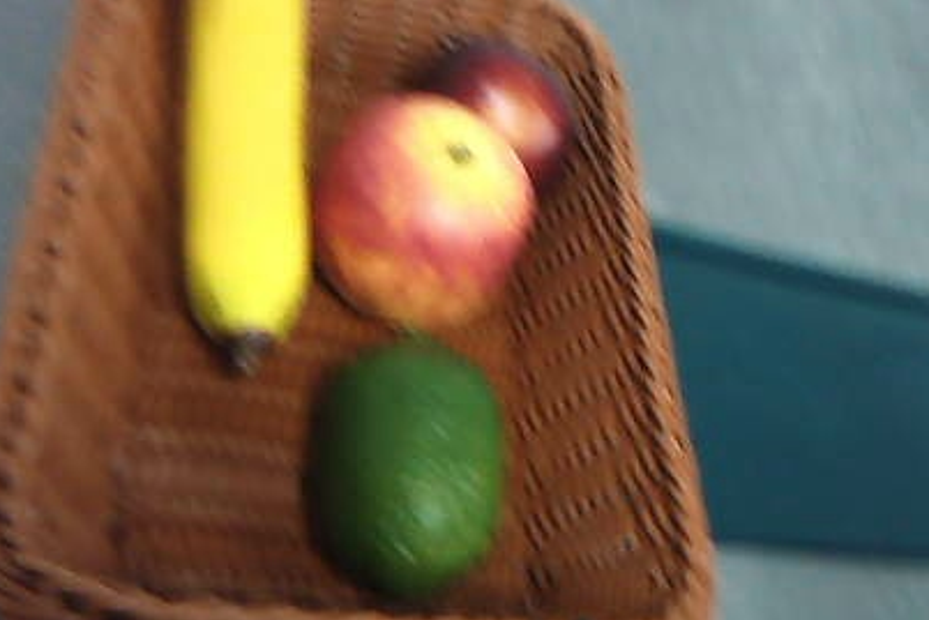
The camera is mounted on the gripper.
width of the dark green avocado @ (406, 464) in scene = 2.3 inches
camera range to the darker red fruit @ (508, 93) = 14.4 inches
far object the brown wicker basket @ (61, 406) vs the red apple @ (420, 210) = The red apple
